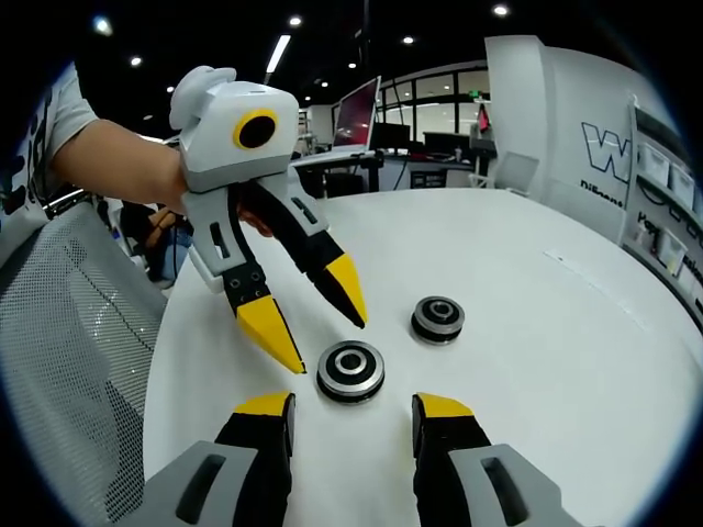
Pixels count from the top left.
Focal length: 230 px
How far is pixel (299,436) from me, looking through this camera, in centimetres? 11.3 centimetres
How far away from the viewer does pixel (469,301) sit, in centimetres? 21.6 centimetres
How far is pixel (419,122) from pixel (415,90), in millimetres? 688 millimetres
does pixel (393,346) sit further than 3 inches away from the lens yes
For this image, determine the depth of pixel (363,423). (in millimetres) 121 millimetres
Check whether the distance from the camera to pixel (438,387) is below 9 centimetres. no
